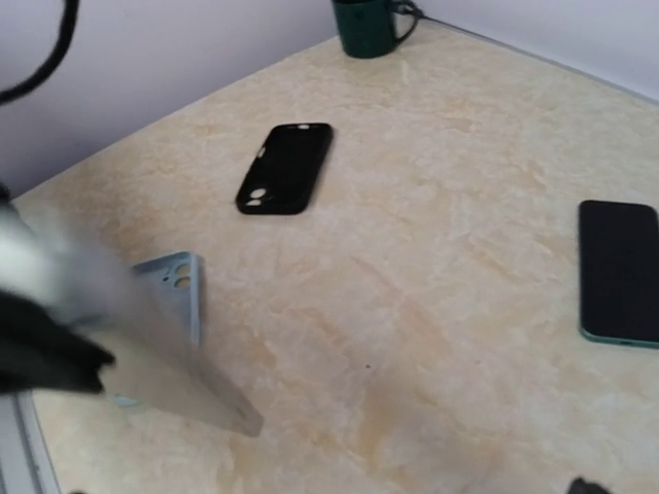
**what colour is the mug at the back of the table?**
the mug is dark green.

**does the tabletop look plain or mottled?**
mottled, a bit like marble

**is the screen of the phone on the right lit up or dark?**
it's dark

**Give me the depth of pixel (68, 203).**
60.4 cm

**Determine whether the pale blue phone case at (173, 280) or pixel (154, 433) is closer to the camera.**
pixel (154, 433)

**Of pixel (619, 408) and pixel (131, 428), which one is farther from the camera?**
pixel (131, 428)

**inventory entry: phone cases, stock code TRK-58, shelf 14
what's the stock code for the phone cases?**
the stock code is TRK-58.

